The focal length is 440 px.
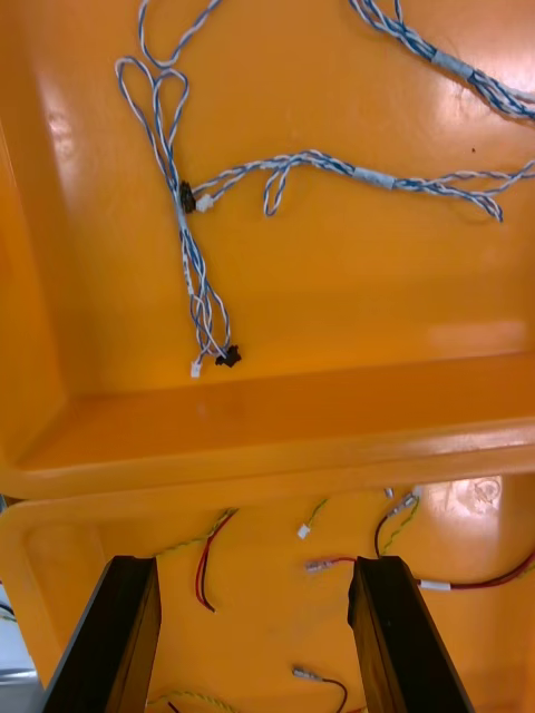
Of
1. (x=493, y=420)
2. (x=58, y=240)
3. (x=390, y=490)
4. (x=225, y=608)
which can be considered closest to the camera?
(x=493, y=420)

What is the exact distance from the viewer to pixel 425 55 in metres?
0.198

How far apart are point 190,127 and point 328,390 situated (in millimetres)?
147

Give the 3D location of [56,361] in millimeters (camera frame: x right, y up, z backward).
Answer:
(-110, -3, -239)

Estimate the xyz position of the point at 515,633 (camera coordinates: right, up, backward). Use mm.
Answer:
(196, -211, -332)

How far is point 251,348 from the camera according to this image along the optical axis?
0.244 metres

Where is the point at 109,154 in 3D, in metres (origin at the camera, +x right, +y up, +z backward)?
(-0.071, 0.097, -0.209)

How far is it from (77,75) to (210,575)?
0.297 meters

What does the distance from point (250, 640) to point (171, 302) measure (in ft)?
0.831

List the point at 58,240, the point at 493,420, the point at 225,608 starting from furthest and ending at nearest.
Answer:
the point at 225,608, the point at 58,240, the point at 493,420

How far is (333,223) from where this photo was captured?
0.735 ft

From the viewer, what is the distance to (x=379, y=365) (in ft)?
0.827

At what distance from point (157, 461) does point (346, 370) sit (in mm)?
118

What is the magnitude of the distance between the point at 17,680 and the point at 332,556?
0.793 ft

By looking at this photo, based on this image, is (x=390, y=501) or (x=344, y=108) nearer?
(x=344, y=108)

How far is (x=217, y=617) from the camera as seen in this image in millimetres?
309

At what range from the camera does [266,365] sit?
0.248m

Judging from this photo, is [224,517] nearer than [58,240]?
No

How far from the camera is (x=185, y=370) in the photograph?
0.247 metres

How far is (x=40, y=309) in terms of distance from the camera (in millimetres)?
228

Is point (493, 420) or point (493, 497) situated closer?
point (493, 420)

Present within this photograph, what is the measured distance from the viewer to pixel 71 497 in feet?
0.642

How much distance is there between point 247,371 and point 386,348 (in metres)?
0.079
